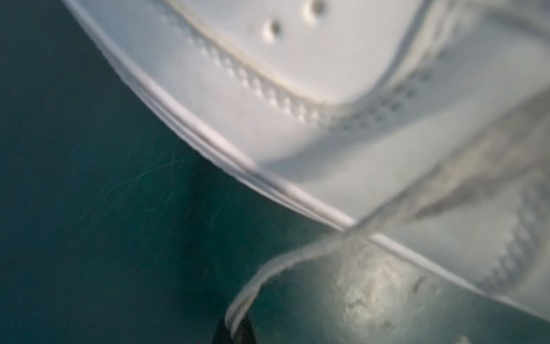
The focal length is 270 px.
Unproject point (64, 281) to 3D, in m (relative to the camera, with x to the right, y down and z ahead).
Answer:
(-0.083, 0.040, 0.095)

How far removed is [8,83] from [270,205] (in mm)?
105

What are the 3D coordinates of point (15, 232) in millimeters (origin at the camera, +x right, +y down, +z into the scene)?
(-102, 22, 90)

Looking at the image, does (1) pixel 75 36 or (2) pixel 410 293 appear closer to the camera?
(1) pixel 75 36

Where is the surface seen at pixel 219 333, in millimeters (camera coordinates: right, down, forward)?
(-17, 46, 81)

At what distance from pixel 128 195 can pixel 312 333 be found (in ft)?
0.276

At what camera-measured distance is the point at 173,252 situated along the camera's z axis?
9.7 centimetres

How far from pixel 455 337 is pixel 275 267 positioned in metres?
0.069

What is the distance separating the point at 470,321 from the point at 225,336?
0.089 m

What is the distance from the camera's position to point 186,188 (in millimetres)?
95

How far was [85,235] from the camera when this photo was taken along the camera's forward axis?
3.67 inches

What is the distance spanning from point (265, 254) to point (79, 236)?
0.072 metres

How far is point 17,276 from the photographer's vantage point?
9.3 cm

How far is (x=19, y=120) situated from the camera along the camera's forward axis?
0.086 metres

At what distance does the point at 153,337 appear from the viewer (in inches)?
3.95

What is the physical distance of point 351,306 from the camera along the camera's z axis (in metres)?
0.105

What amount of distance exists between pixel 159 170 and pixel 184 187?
1.1 cm

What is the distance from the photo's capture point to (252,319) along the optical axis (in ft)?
0.337

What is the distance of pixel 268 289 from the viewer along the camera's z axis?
0.334ft

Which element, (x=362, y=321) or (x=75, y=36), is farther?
(x=362, y=321)
